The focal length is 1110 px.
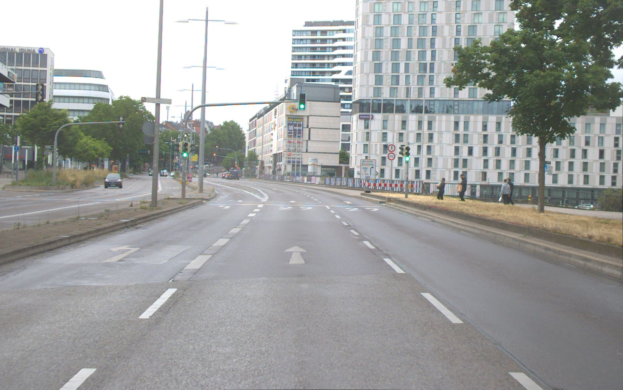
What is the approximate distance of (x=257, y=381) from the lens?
27.8ft

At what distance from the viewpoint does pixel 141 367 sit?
9.09 meters

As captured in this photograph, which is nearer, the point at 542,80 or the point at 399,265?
the point at 399,265

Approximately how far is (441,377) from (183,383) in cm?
202

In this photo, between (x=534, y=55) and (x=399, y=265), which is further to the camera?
(x=534, y=55)

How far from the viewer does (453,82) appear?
44707mm

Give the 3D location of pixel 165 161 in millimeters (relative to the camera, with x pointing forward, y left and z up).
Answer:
(44622, 5772, 1178)

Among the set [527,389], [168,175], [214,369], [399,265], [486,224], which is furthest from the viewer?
[168,175]

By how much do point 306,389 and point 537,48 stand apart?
35969 millimetres

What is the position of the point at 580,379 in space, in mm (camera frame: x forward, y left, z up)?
(8652, -2114, -1450)

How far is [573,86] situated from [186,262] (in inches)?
1020

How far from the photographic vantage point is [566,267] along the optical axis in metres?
19.6

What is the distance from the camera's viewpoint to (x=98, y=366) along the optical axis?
8845 millimetres

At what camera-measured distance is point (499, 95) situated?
45.0m

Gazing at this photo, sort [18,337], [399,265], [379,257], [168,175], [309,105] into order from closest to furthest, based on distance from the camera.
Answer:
[18,337]
[399,265]
[379,257]
[168,175]
[309,105]

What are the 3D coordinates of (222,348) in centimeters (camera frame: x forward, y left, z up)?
(996, 78, -140)

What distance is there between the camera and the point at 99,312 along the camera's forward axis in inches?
481

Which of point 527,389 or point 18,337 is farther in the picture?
point 18,337

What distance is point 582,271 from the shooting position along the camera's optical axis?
18831 millimetres

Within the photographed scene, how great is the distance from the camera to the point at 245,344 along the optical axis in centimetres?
1028

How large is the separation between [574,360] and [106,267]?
33.7ft

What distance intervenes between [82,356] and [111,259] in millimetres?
10165

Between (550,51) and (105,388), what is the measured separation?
120ft
